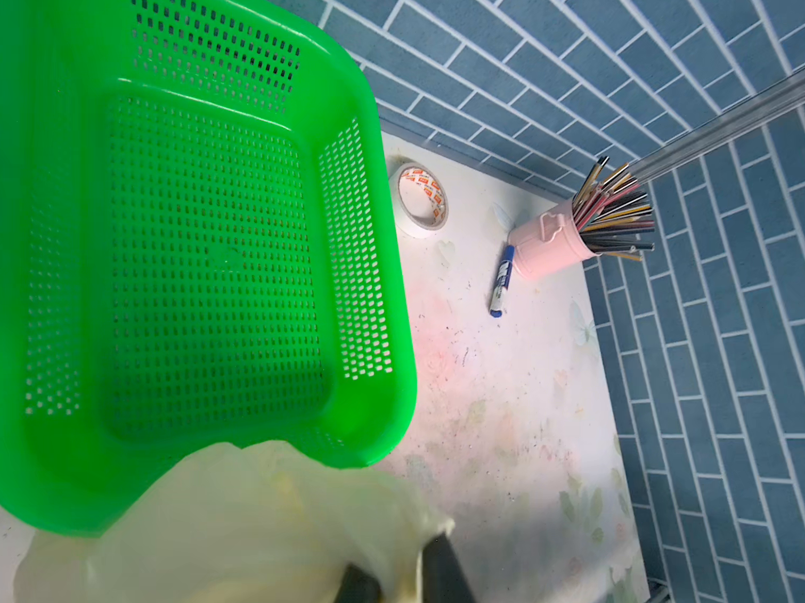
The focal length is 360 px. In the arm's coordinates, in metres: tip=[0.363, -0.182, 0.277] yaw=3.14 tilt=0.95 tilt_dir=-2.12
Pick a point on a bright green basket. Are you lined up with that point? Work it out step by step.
Bright green basket: pixel (193, 313)
Spot straight below the gripper: (395, 533)
Error right in the picture ≈ -0.029 m
Error up in the picture ≈ 0.125 m
Picture right, in the arm's axes = (cos(yaw), sin(yaw)) = (cos(3.14), sin(3.14)) = (-1.000, 0.002)
Picture up, in the arm's axes = (-sin(yaw), cos(yaw)) = (-0.002, -1.000)
Move = error right · picture right + error up · picture up = -0.029 · (-1.000, 0.002) + 0.125 · (-0.002, -1.000) = (0.029, -0.125) m
Goal = tip + move = (0.363, -0.182) + (0.029, -0.125) = (0.392, -0.307) m
Length of the move = √(0.029² + (-0.125)²) = 0.128 m
Lined up (within 0.02 m)? 0.128 ≥ 0.02, so no
